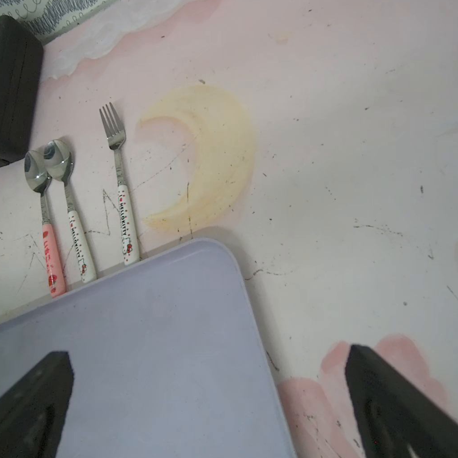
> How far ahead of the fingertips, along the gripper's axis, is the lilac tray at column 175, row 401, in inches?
3.2 in
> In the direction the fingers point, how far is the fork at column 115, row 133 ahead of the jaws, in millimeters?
283 mm
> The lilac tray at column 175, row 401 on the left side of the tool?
yes
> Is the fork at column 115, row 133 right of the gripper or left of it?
left
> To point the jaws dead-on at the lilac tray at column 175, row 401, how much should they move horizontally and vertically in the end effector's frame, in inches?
1.0 in to the left, 6.2 in down
